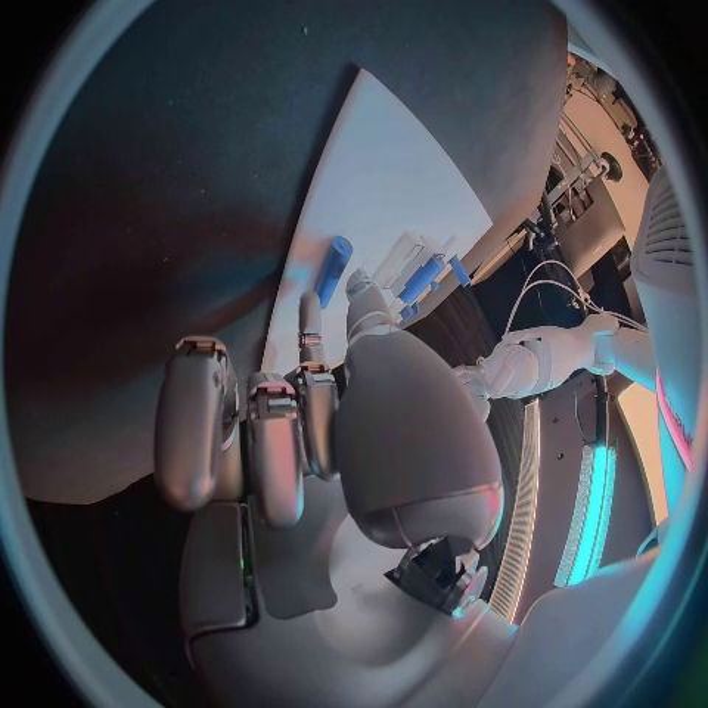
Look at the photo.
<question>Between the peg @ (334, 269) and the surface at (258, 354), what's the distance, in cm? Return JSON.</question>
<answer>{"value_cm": 11.2}</answer>
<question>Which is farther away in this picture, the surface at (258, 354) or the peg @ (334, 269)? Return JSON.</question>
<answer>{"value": "surface at (258, 354)"}</answer>
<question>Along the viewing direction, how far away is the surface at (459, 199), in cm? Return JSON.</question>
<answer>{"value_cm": 16.4}</answer>
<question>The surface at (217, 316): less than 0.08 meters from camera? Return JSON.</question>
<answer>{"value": false}</answer>
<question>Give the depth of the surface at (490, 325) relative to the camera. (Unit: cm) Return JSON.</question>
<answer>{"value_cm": 243.4}</answer>
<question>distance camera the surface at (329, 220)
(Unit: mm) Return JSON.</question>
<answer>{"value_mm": 107}</answer>
